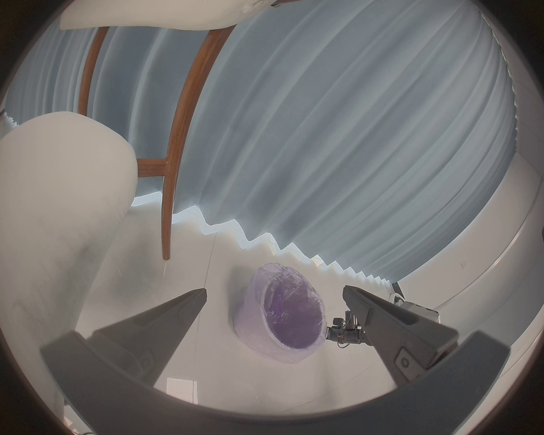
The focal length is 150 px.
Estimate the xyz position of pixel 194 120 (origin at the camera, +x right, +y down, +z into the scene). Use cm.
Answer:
(-22.8, -28.6, 35.1)

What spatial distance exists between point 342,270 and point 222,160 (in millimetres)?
1137

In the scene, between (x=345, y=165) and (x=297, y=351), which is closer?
(x=297, y=351)

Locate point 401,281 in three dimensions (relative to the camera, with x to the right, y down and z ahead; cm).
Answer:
(172.4, 83.8, 146.7)

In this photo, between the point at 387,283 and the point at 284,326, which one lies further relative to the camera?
the point at 387,283

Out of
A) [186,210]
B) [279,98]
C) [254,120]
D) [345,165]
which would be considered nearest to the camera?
[279,98]

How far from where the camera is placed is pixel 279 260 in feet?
2.609

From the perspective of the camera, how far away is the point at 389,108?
0.378 meters

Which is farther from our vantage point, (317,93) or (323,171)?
(323,171)

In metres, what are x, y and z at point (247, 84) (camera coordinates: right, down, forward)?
(-0.070, -0.384, 0.329)

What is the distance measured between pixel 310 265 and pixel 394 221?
23.75 inches

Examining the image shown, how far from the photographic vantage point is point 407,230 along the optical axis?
79.9 centimetres

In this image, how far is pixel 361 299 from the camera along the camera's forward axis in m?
0.068

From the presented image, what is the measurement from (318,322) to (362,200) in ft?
1.857

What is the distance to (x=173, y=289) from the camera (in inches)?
16.68

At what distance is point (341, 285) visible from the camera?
951mm

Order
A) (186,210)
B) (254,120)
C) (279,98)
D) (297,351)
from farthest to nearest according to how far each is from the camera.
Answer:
(186,210) > (254,120) > (279,98) > (297,351)

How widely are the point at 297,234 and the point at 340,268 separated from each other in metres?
0.627

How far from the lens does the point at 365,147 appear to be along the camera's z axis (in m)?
0.478

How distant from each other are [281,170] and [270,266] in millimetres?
355

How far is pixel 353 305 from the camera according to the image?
0.247 feet

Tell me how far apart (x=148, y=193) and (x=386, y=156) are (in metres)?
0.978

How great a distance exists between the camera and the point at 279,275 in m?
0.413
